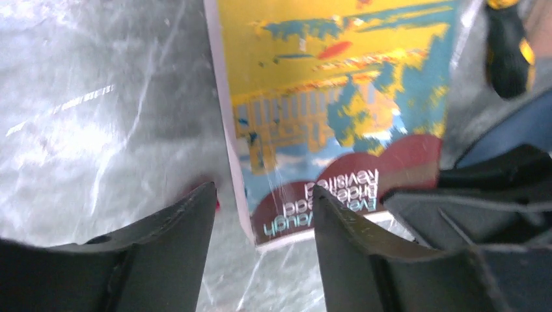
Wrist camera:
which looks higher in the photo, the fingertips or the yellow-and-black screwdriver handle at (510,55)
the yellow-and-black screwdriver handle at (510,55)
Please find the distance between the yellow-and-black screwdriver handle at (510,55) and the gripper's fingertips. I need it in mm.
229
